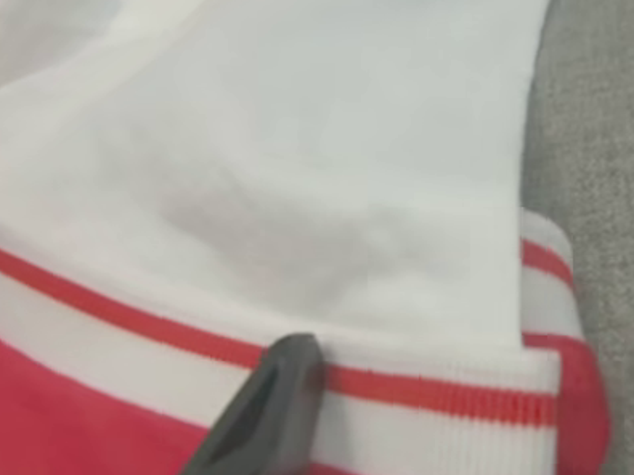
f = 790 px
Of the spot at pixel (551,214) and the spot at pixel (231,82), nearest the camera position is the spot at pixel (551,214).
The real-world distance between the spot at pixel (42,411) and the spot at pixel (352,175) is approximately 0.06 m.
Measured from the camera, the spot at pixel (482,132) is 0.13 m away.
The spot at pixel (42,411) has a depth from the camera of 0.13 m.
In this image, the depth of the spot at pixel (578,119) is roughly 0.13 m.
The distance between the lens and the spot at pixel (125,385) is 0.13 m.
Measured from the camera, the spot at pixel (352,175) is 0.12 m away.
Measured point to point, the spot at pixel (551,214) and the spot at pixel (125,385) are 0.07 m apart.
